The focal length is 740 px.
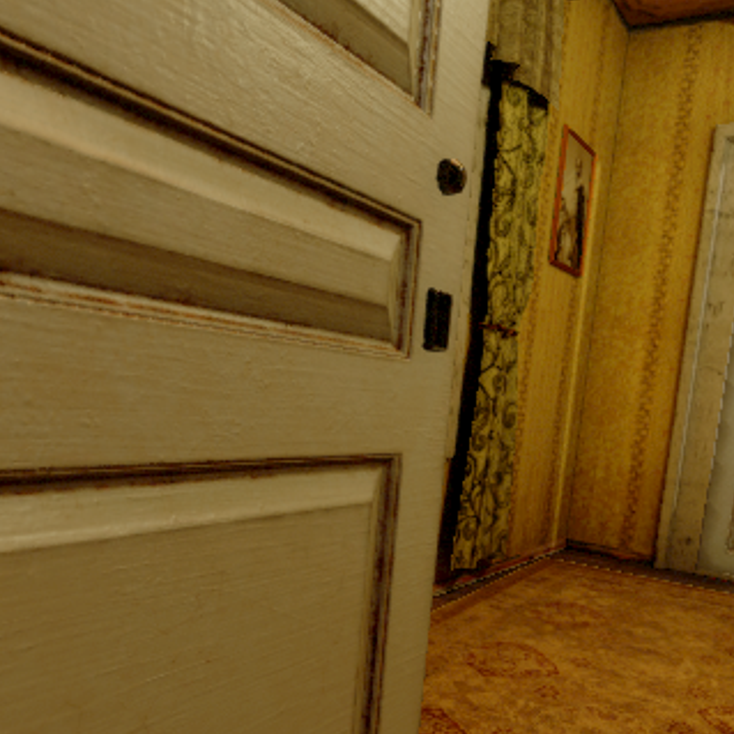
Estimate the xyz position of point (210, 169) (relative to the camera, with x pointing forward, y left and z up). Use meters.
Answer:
(0.90, 0.17, 0.21)

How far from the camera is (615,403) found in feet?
13.6

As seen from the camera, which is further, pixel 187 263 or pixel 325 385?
pixel 325 385

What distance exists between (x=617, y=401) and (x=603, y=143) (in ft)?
4.56

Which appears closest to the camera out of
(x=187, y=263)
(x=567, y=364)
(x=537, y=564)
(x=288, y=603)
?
(x=187, y=263)

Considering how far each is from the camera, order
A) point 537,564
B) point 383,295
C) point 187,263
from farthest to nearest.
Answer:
point 537,564 > point 383,295 > point 187,263

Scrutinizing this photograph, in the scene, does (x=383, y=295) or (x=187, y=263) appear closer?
(x=187, y=263)

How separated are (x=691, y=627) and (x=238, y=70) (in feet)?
8.93

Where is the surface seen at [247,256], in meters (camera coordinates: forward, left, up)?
(0.92, 0.13, 0.12)

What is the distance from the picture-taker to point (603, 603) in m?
3.01

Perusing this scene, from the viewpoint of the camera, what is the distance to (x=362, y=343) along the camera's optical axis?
44.7 inches

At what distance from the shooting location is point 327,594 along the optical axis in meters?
1.07

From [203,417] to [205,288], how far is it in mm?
145

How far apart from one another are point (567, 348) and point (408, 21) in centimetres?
304

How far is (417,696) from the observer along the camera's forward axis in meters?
1.29

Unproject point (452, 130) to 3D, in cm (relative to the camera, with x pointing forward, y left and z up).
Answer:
(127, -15, 37)

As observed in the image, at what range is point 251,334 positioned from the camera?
0.94 meters

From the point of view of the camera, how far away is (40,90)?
75 cm

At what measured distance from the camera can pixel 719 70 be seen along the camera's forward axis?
13.1 ft

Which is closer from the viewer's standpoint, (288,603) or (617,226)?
(288,603)

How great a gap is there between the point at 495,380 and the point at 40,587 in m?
2.51

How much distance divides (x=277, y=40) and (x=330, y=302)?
31 cm

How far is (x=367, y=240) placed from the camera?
1119 millimetres
